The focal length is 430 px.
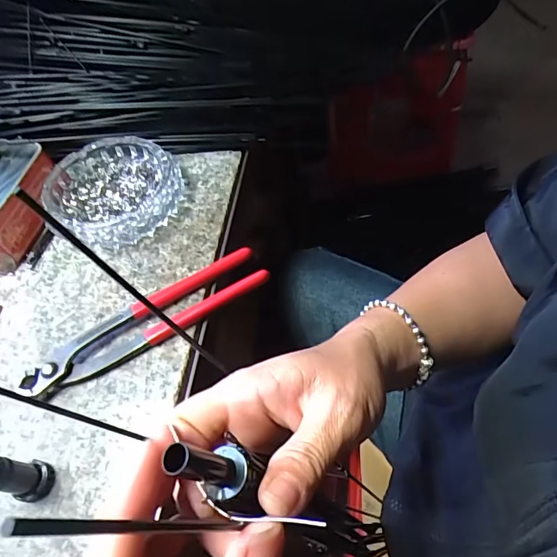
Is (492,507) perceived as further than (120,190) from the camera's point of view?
No

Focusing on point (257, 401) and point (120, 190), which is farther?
point (120, 190)

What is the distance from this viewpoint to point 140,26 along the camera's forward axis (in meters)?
0.454

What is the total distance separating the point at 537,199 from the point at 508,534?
0.222 m

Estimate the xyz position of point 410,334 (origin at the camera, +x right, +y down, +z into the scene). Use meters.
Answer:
(0.079, 0.034, 0.256)

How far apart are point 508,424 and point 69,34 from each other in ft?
1.724

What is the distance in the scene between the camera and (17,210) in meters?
0.379

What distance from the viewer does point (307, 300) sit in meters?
0.512

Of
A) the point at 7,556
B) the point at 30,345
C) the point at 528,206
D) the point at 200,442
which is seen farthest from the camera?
the point at 30,345

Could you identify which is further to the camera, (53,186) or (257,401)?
(53,186)

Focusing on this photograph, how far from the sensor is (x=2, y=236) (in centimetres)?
36.7

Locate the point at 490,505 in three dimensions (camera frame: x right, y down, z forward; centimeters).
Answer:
(14.3, 15.3, 28.6)

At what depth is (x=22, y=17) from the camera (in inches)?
17.35

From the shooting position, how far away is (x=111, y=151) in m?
0.431

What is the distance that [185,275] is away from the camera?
367 mm

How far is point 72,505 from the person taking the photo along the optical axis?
0.908 feet

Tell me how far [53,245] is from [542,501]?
414 mm

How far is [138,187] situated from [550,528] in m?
0.397

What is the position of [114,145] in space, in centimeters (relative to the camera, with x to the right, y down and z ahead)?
(-16.2, -13.2, 42.8)

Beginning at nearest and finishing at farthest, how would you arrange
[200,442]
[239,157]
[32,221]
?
[200,442] < [32,221] < [239,157]

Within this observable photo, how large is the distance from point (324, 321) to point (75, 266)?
0.268 meters

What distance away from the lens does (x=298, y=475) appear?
0.529 ft

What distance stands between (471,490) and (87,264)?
0.359 meters
